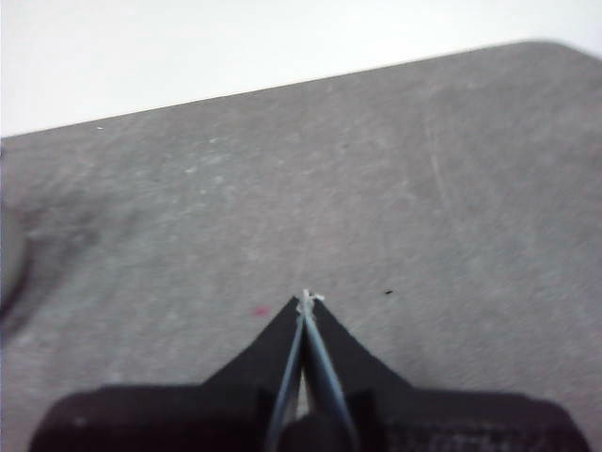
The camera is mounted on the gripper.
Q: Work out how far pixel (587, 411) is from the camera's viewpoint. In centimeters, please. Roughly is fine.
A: around 20cm
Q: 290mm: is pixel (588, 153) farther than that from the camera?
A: yep
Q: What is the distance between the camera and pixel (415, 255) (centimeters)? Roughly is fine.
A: around 32cm
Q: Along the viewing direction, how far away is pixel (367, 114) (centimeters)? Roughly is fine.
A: around 55cm
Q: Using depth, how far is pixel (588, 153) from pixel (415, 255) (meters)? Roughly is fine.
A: around 0.21m
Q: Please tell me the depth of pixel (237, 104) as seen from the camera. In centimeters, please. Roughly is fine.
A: around 68cm
